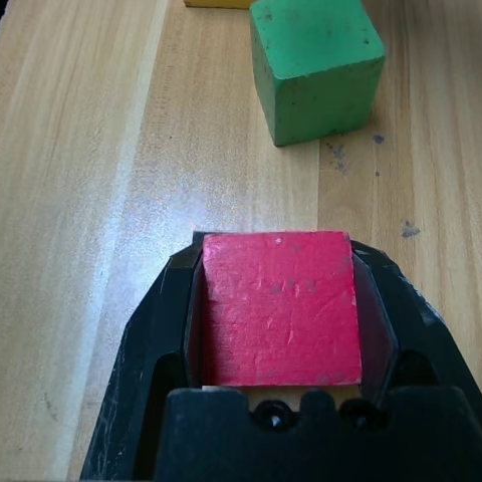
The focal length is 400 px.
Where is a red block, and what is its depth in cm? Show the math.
Pixel: (282, 310)
Edges: (279, 233), (282, 386)
Span in the image = √((282 − 279)² + (386 − 233)²) = 153 px
Real span ≈ 4.0 cm
Distance from the camera = focal length × real span / span in the image = 400 × 4.0 / 153 = 10.5 cm
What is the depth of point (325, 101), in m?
0.15
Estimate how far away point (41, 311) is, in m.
0.15
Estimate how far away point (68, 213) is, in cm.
16.7
